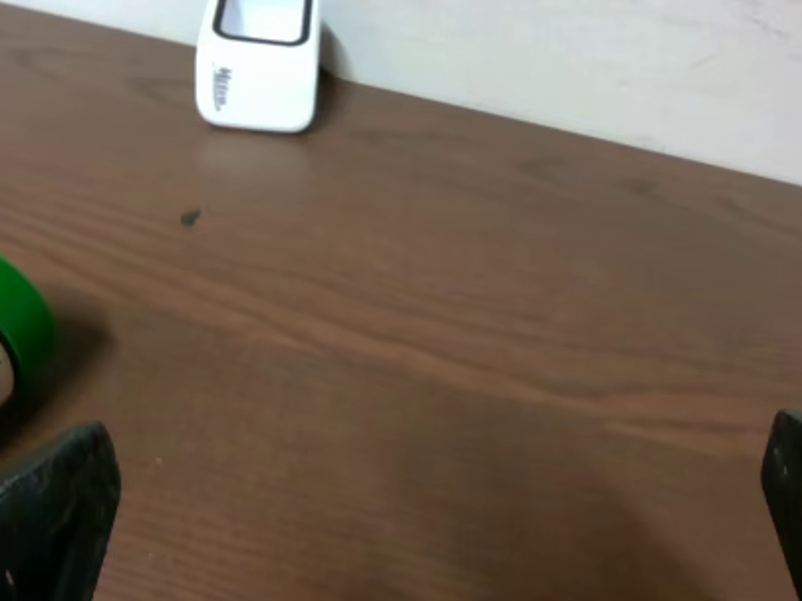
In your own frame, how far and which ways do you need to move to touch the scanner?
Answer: That's 5.0 in left, 0.1 in up and 16.2 in forward.
